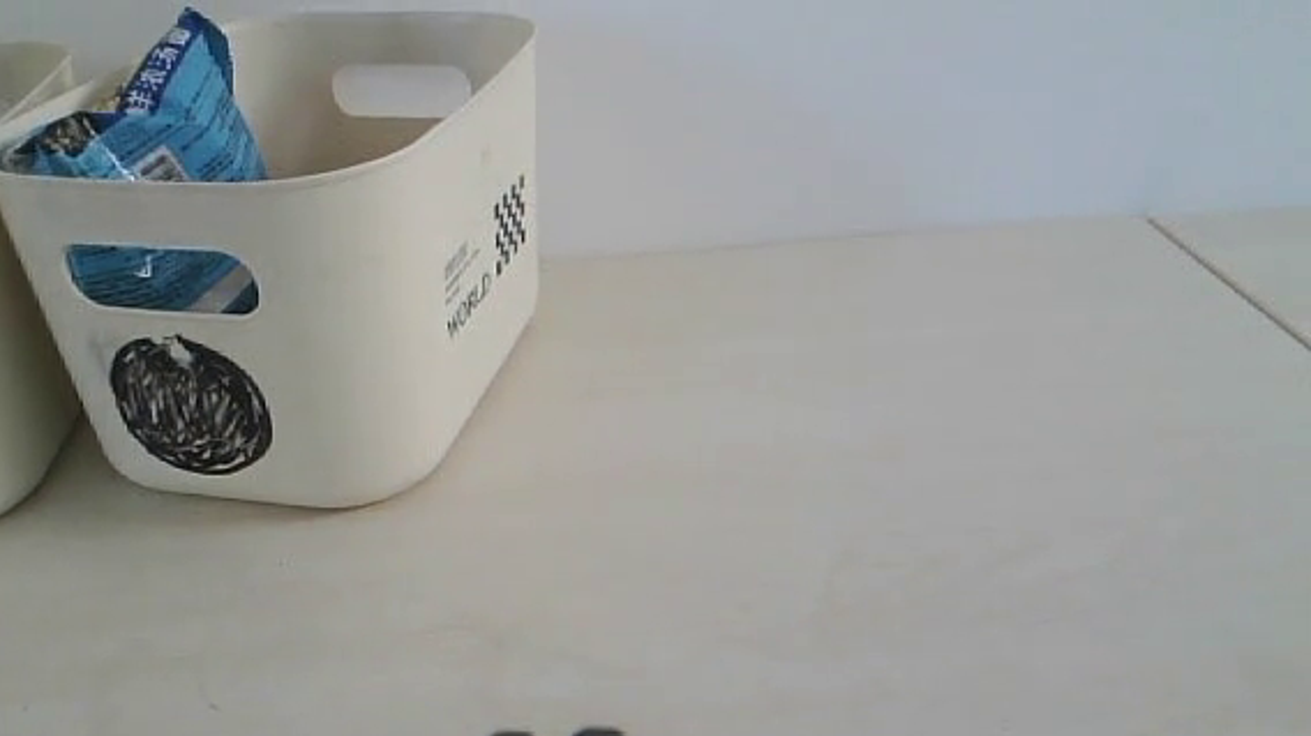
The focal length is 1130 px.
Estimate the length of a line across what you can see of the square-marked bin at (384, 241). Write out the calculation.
Real size ≈ 23.7 cm
Edge pixels: (23, 264), (535, 256)
Size in the image = √((535 − 23)² + (264 − 256)²) = 512 px
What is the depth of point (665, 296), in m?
0.630
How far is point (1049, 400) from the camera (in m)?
0.515
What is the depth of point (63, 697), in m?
0.392
